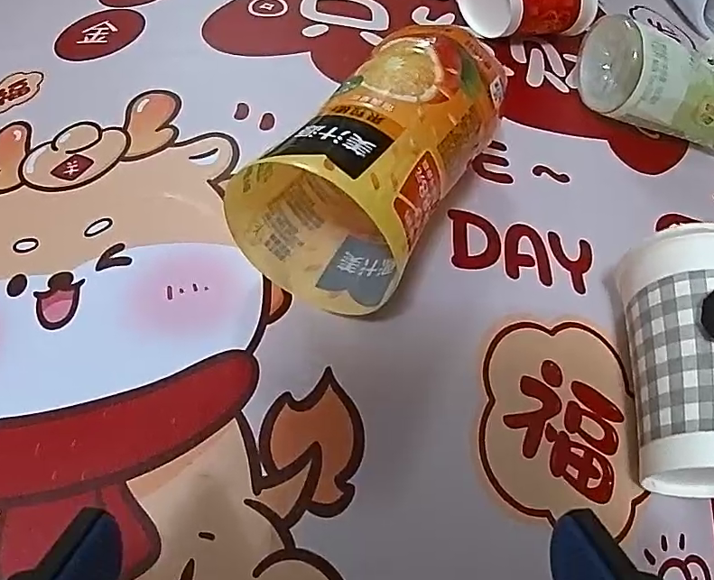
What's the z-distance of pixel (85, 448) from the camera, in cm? 15.8 centimeters.
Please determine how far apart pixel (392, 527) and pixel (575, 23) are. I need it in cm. 34.1 centimeters.
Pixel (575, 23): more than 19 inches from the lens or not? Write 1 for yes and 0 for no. 0
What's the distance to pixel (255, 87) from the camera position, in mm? 269 millimeters.
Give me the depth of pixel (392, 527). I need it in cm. 16.1 centimeters.
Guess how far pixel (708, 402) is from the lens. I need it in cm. 15.2 centimeters.
